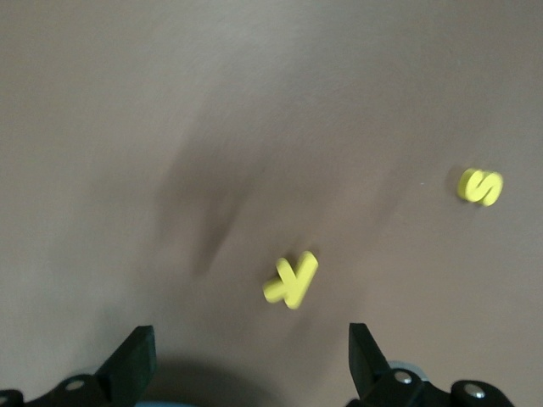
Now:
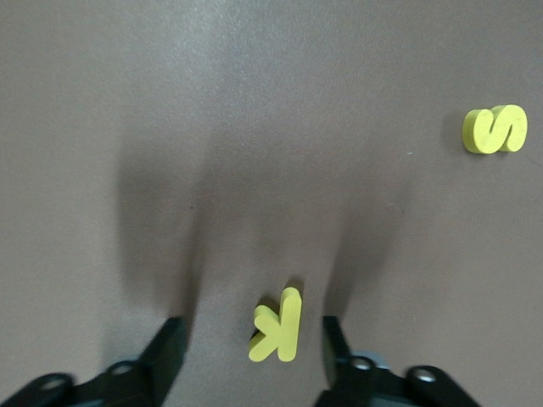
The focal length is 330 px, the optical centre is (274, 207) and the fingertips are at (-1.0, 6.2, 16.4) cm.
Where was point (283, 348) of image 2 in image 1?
[292, 297]
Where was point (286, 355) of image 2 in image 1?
[291, 302]
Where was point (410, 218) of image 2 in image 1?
[408, 228]
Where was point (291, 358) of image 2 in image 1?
[295, 305]
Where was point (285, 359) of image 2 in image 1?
[290, 305]
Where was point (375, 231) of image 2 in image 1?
[382, 230]
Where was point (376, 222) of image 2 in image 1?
[384, 224]
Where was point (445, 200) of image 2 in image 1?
[434, 224]
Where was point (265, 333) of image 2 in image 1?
[282, 280]
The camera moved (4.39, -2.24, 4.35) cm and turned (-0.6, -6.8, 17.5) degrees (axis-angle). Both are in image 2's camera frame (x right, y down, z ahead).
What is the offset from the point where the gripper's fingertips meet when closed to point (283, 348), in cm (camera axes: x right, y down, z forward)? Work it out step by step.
Same point in image 1: (292, 297)
Lens distortion: small
With the camera's turn undone = (292, 297) rotated by (0.6, 6.8, -17.5) degrees = (357, 279)
Parallax in x = 357 - 283 = 74 px
Pixels from centre = 357 - 274 = 83 px
Depth = (focal length * move right - pixels from centre * move ahead) / parallax = (330 * 4.39 - 83 * 4.35) / 74 = (1448.7 - 361.05) / 74 = 1087.65 / 74 = 14.7 cm
Right of the camera = (x - centre x) * depth / focal length = (283 - 274) * 14.7 / 330 = 0.4 cm
Down from the camera = (y - centre y) * depth / focal length = (348 - 207) * 14.7 / 330 = 6.3 cm
From the fingertips = (right, down, depth) - fingertips = (0.4, 6.3, 14.7) - (-1.0, 6.2, 16.4) = (1.4, 0.1, -1.7) cm
Would the fingertips close on that exact spot? yes
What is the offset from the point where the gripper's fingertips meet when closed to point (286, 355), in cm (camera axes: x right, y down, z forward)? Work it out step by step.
Same point in image 1: (291, 302)
Lens distortion: small
With the camera's turn undone = (291, 302) rotated by (0.6, 6.8, -17.5) degrees = (358, 284)
Parallax in x = 358 - 286 = 72 px
Pixels from centre = 358 - 274 = 84 px
Depth = (focal length * move right - pixels from centre * move ahead) / parallax = (330 * 4.39 - 84 * 4.35) / 72 = (1448.7 - 365.4) / 72 = 1083.3 / 72 = 15.0 cm
Right of the camera = (x - centre x) * depth / focal length = (286 - 274) * 15.0 / 330 = 0.5 cm
Down from the camera = (y - centre y) * depth / focal length = (355 - 207) * 15.0 / 330 = 6.7 cm
From the fingertips = (right, down, depth) - fingertips = (0.5, 6.7, 15.0) - (-1.0, 6.2, 16.4) = (1.5, 0.5, -1.4) cm
Would the fingertips close on that exact spot? yes
